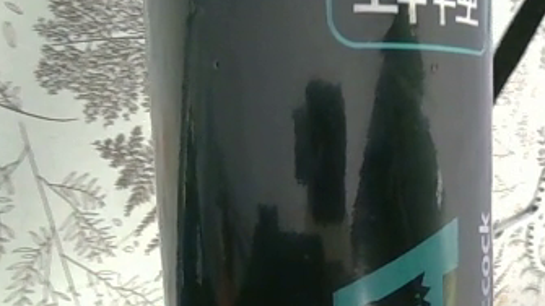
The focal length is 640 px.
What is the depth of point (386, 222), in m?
0.10
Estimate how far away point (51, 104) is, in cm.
25.4
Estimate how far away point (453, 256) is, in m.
0.11
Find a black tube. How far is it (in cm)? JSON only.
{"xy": [322, 88], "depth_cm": 9.6}
